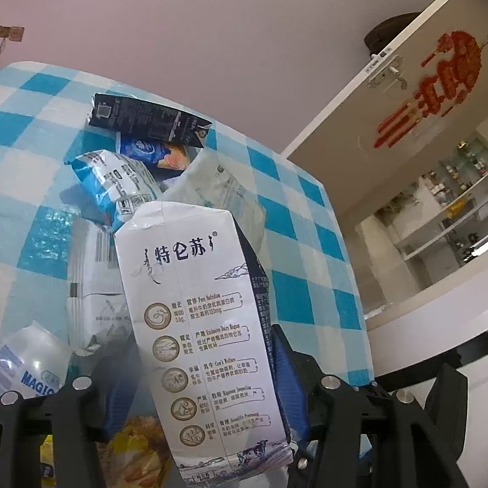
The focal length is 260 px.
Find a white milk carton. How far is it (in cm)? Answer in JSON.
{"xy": [195, 282], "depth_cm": 11.0}
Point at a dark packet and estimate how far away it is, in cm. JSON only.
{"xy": [137, 117], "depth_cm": 22.1}
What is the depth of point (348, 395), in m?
0.068
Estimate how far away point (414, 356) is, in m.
0.902
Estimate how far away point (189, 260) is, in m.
0.112
